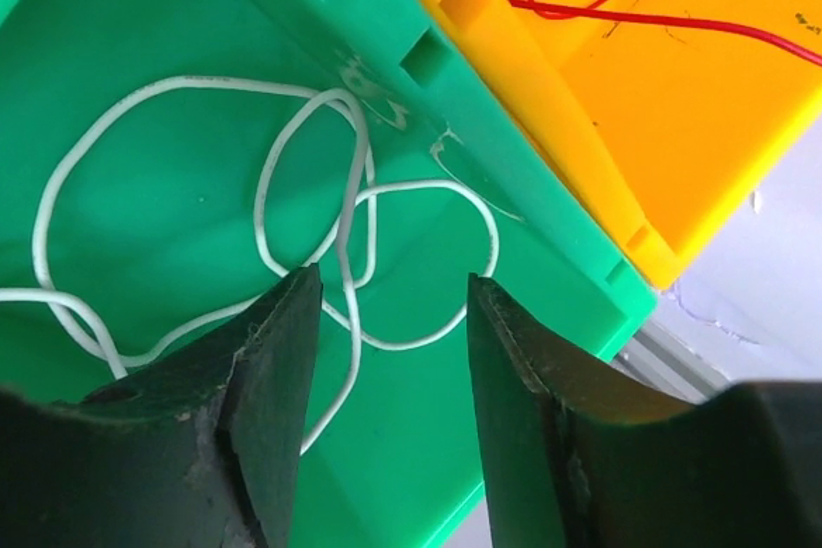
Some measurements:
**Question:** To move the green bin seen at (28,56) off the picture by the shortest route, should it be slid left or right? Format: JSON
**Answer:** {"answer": "left"}

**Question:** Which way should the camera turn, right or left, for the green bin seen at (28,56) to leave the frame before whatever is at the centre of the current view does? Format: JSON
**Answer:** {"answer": "right"}

